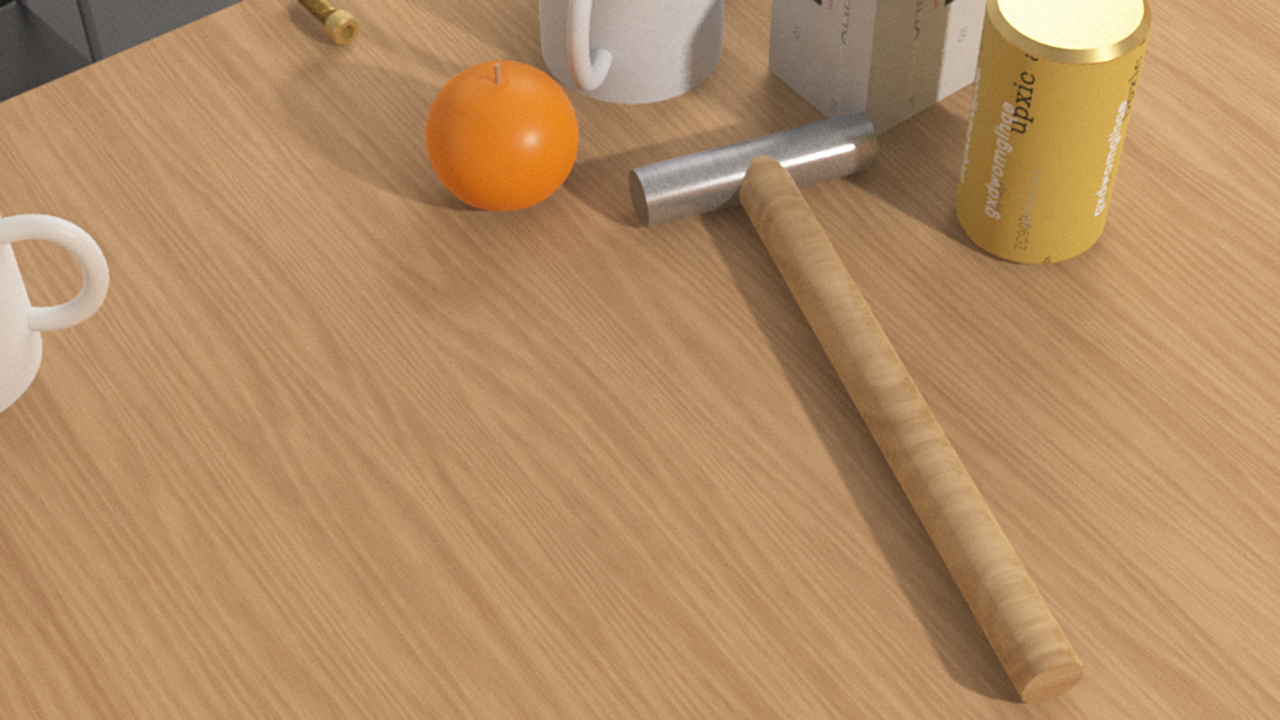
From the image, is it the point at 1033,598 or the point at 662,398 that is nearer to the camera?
the point at 1033,598

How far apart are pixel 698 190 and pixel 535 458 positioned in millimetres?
151

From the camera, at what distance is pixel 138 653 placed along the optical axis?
0.77m

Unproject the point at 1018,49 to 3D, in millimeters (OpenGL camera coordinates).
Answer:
(150, 123, -820)

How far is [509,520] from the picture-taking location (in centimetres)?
81.4

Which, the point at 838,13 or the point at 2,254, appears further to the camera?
the point at 838,13

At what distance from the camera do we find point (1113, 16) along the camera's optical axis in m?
0.83

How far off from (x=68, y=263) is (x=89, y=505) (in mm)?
137

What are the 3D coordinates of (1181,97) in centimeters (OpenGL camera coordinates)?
(25.6, 12.4, -97.6)

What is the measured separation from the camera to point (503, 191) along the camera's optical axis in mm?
894

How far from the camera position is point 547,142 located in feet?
2.92

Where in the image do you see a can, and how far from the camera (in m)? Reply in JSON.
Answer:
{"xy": [1048, 124], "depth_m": 0.839}

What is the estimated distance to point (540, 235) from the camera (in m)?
0.92

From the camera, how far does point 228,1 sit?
2386 mm

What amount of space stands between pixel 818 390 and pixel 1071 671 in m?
0.17

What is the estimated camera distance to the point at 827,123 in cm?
92.7

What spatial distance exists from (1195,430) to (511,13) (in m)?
0.39

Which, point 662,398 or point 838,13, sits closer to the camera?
point 662,398
